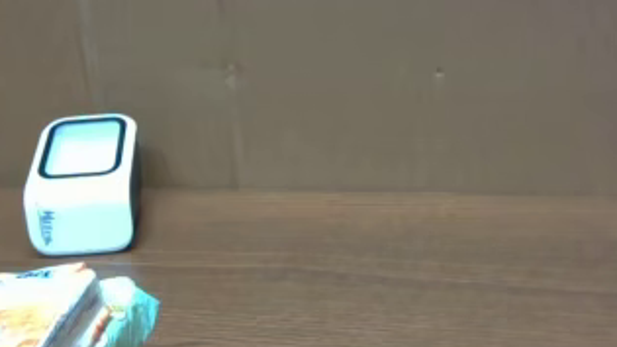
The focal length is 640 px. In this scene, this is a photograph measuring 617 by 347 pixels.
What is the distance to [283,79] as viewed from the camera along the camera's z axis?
0.608m

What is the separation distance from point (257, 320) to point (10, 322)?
240 mm

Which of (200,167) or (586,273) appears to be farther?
(200,167)

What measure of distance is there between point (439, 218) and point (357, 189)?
9.7 centimetres

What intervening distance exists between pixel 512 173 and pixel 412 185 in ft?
0.299

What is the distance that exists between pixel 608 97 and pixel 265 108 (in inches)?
11.89

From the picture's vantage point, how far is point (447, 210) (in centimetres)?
58.8

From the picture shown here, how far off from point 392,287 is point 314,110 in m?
0.211

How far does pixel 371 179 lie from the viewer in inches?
24.96

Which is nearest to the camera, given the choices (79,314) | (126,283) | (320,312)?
(79,314)

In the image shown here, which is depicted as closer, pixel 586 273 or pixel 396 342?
pixel 396 342

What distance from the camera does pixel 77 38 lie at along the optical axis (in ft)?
2.036

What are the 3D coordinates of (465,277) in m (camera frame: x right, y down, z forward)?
(0.116, 0.078, 0.481)

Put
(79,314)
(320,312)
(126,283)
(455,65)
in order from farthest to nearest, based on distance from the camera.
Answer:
(455,65) > (320,312) > (126,283) > (79,314)

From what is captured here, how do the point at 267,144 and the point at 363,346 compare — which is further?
the point at 267,144

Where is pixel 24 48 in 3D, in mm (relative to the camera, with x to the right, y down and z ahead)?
(-289, -128, 632)

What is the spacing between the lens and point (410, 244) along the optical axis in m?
0.530

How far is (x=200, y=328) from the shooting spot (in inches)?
16.72

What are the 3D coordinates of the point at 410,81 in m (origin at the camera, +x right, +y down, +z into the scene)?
(0.090, -0.082, 0.593)

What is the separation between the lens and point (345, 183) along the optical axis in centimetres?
63.9

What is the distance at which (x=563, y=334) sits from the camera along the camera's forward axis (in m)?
0.415

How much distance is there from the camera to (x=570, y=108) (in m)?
0.583

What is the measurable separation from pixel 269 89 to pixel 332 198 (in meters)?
0.121
